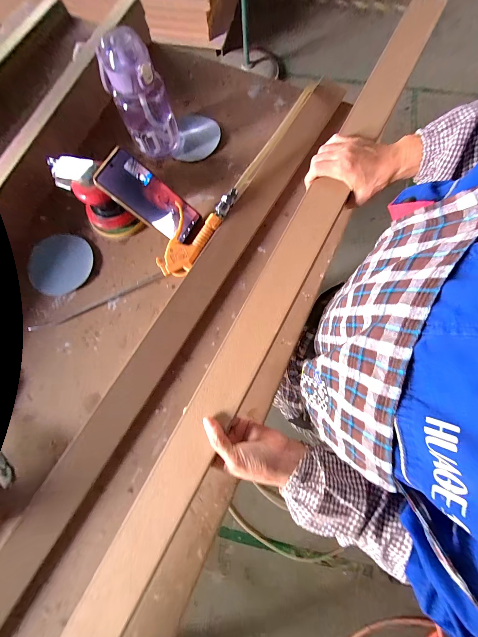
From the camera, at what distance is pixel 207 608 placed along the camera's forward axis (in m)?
1.049

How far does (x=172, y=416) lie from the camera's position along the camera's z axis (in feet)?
1.225

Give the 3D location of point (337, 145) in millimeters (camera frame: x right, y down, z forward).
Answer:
(145, -255, 356)

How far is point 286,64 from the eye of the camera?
1658mm

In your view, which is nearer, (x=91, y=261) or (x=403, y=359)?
(x=403, y=359)

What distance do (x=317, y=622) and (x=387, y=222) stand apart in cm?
181.1

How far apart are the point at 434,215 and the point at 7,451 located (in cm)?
60.6

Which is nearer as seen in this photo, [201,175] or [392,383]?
[392,383]

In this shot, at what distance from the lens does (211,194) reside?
1.557ft

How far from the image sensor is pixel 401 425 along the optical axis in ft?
0.586

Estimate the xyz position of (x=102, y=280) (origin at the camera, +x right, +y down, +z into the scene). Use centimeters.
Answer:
(-24.8, -7.0, 43.9)

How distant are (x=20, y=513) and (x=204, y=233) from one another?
19.71 inches

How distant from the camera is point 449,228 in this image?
17.9 centimetres

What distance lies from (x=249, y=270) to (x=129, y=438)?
33.6 centimetres

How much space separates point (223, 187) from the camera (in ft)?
1.562

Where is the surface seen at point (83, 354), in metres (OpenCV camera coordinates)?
(-0.261, 0.060, 0.406)

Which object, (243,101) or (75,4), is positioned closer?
(243,101)

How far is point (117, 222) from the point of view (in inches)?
17.17

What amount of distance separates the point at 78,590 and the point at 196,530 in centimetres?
16.7

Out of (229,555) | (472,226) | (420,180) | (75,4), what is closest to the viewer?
(472,226)

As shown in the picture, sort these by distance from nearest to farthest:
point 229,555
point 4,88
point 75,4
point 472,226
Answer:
point 472,226, point 4,88, point 229,555, point 75,4

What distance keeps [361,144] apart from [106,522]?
25.38 inches

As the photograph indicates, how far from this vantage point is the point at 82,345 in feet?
1.343
